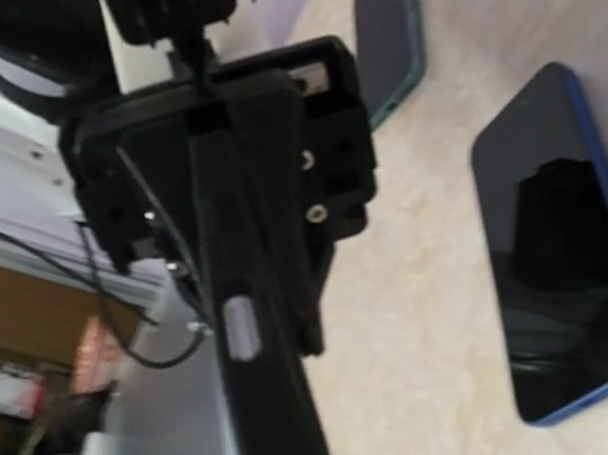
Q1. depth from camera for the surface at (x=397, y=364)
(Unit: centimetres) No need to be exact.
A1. About 37 cm.

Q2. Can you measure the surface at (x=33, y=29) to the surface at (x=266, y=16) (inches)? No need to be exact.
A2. About 19 in.

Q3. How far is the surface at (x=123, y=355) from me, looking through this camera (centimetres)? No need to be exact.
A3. About 100 cm.

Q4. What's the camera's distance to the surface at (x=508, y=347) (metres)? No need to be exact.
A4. About 0.29 m.

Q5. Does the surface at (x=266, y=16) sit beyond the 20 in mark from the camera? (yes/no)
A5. Yes.

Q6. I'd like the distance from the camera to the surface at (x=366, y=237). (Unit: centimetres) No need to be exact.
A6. About 45 cm.

